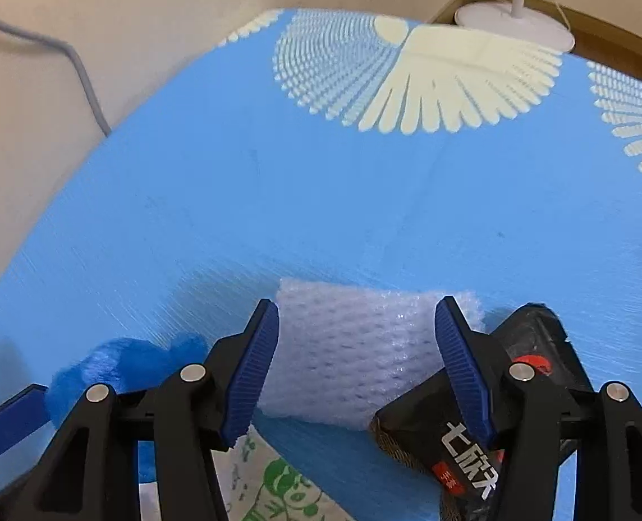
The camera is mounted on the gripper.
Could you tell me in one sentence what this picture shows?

A black gripper with blue-padded fingers is over a blue table with cream patterns, where a piece of bubble wrap, a black packet, a fuzzy blue item and a white wrapper with green drawings are lying.

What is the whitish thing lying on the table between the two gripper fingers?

A piece of bubble wrap

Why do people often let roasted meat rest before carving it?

Resting helps the meat hold on to its juices when it is cut.

What's the depth to the point located at (132, 360)? Give it in centimeters. No need to be exact. Return JSON.

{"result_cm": 11}

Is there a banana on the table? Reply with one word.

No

